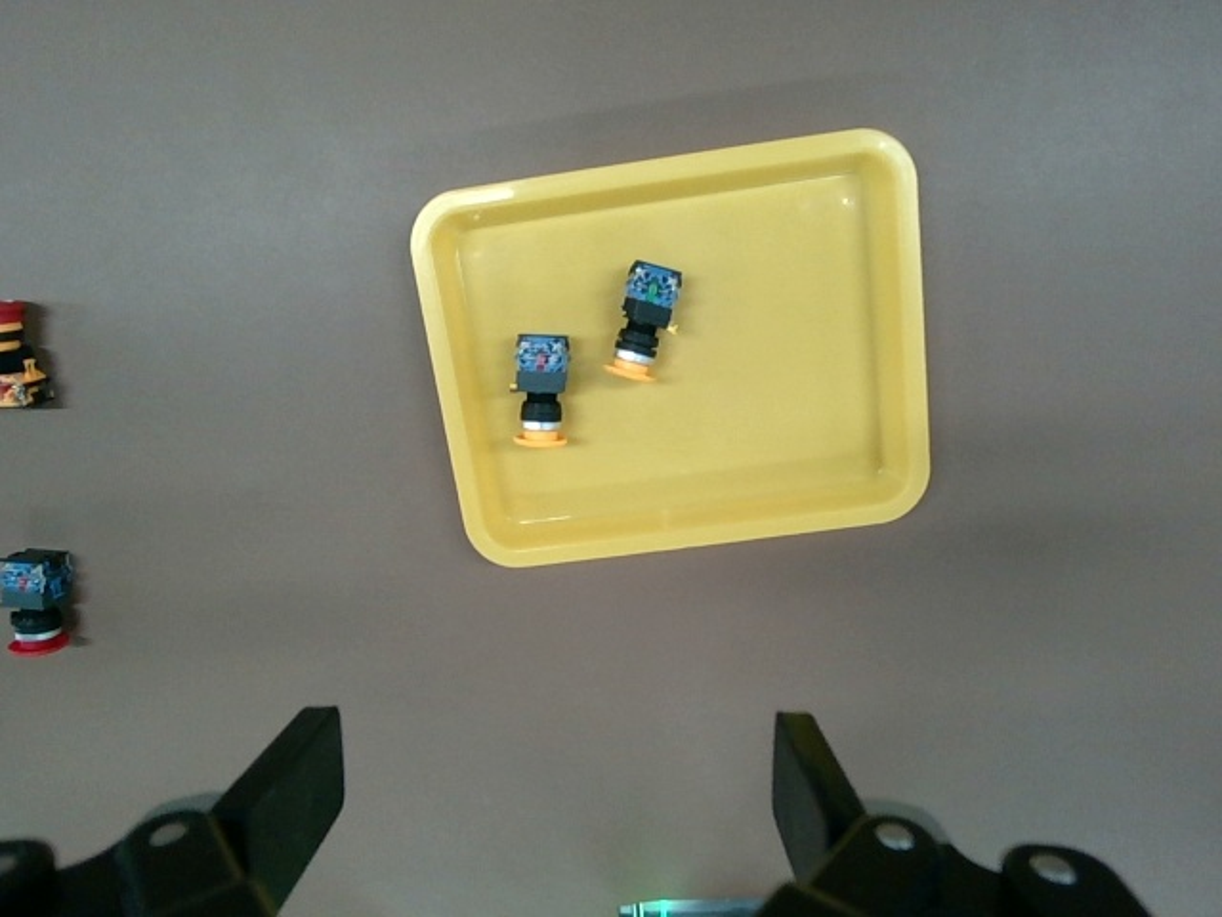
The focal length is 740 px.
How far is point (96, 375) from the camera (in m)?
0.547
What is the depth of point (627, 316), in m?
0.499
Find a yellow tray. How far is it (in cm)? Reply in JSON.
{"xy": [804, 381], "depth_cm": 53.3}
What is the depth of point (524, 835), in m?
0.632
